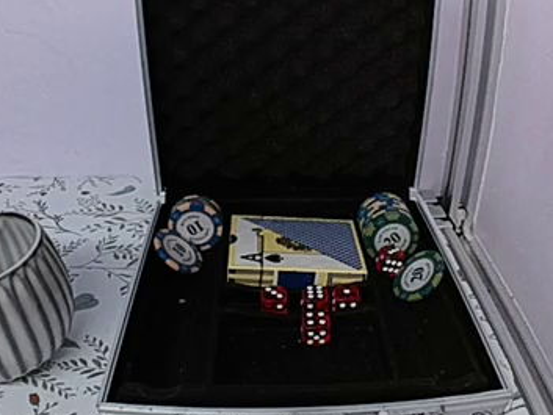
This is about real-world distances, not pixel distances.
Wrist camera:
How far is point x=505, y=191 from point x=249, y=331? About 27 cm apart.
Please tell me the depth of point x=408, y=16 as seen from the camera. Somewhere near 34 cm.
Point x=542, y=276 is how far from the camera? The depth is 37 cm.
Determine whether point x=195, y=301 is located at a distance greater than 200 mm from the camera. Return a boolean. true
